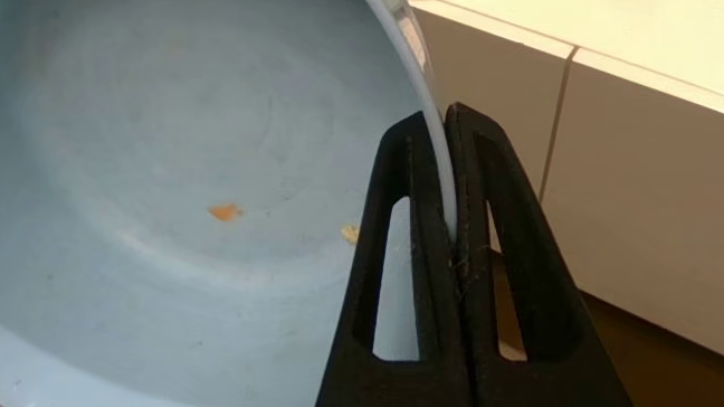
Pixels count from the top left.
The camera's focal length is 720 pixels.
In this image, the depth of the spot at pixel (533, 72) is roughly 58.4 cm.
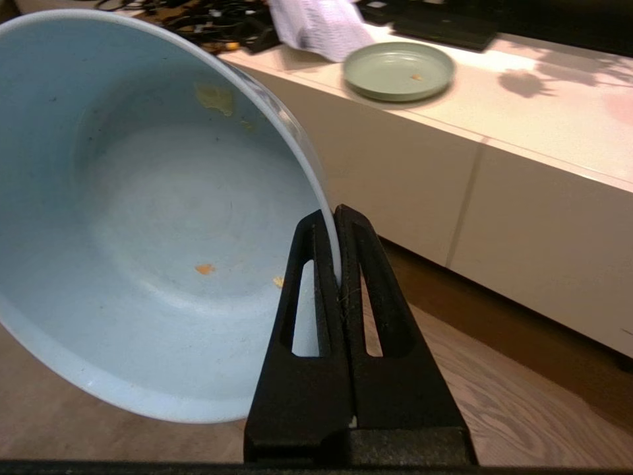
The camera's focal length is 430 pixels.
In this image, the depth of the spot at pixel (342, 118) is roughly 77.2 cm.
